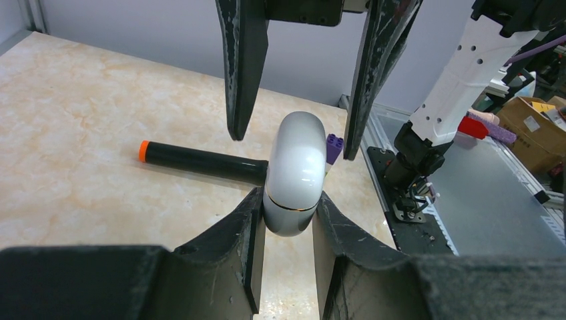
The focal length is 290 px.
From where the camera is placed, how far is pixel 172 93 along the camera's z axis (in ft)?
1.909

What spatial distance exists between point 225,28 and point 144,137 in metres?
0.424

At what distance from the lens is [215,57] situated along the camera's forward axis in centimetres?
70.5

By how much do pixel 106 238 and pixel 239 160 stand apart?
0.206 metres

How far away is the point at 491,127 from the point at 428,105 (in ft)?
2.057

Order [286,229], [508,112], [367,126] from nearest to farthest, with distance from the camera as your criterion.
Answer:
[286,229] → [367,126] → [508,112]

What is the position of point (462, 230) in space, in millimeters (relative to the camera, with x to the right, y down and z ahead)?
(349, 141, 571)

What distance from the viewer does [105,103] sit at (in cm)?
50.3

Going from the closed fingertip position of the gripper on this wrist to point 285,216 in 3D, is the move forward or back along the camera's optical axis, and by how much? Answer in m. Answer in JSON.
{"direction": "back", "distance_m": 0.041}

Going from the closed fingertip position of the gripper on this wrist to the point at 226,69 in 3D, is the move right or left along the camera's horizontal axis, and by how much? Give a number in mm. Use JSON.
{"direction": "left", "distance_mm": 25}

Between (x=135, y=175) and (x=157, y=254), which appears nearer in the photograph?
(x=157, y=254)

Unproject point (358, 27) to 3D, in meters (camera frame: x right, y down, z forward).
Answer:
(0.169, -0.320, 0.689)

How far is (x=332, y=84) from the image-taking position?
2.603 feet

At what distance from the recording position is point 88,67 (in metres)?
0.554

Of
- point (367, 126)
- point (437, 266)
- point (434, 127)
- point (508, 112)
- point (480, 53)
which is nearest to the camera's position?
point (437, 266)

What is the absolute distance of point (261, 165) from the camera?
1.529 ft

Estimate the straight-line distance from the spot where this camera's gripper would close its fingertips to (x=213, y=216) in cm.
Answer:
29.6

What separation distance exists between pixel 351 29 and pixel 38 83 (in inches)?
25.20

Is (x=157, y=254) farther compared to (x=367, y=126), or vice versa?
(x=367, y=126)

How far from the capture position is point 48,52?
548mm

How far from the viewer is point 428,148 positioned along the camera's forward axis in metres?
0.486

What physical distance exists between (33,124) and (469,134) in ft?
3.470

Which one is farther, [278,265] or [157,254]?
[278,265]

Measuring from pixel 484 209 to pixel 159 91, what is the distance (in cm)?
74.9

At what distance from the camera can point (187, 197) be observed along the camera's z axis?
42.5 cm

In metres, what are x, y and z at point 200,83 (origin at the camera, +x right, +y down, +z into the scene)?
(-0.193, -0.171, 0.638)

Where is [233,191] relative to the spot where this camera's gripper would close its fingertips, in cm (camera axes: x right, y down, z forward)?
(-8.6, 3.0, 31.3)
